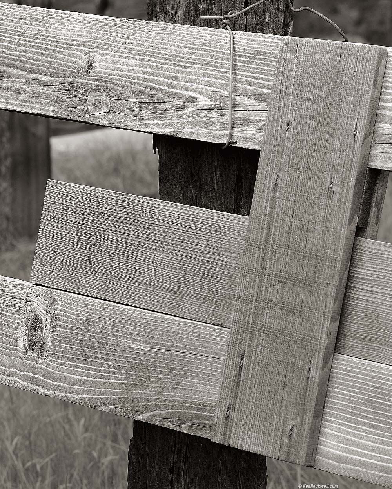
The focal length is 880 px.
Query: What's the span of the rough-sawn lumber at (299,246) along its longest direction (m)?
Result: 0.580 m
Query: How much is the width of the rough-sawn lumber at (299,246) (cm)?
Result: 14.8 cm
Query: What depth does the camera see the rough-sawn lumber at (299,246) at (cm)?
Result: 124.6 cm
